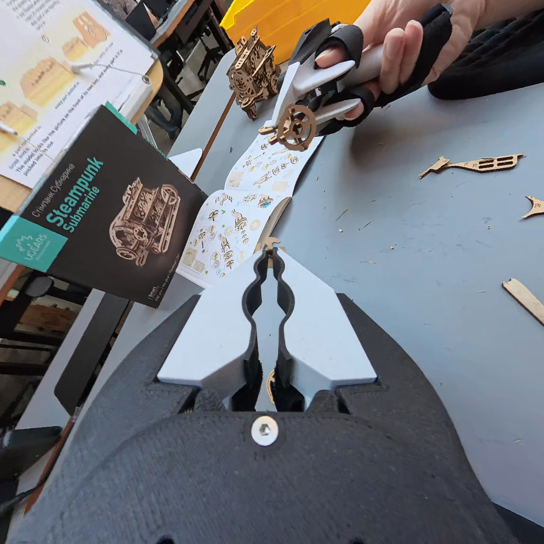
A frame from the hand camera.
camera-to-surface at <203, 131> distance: 527 mm
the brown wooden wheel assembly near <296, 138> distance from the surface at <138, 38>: 411 mm
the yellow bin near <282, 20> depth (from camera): 404 mm
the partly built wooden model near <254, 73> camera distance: 373 mm
